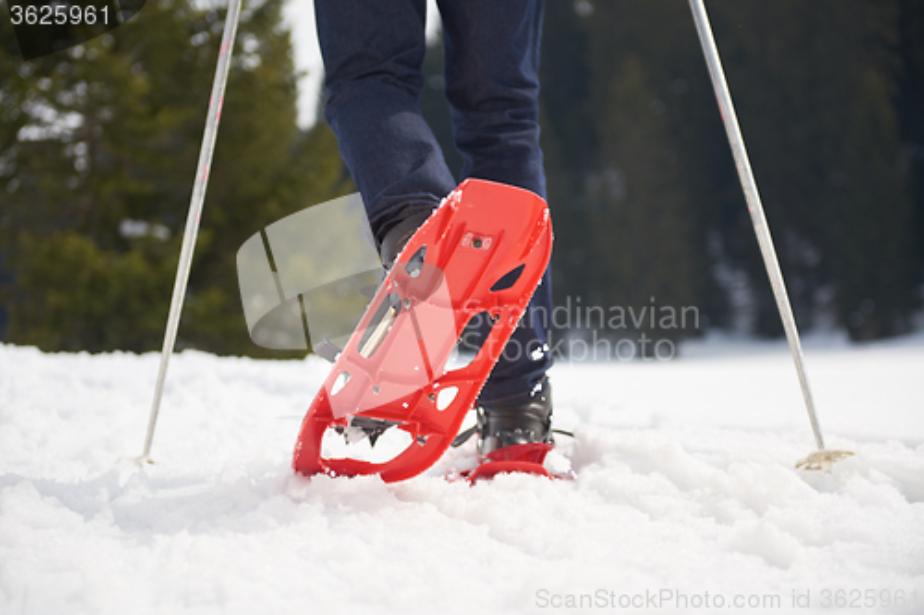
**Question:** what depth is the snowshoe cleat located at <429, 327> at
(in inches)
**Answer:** Roughly 57.8in.

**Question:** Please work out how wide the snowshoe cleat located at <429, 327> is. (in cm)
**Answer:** It measures about 19.6cm.

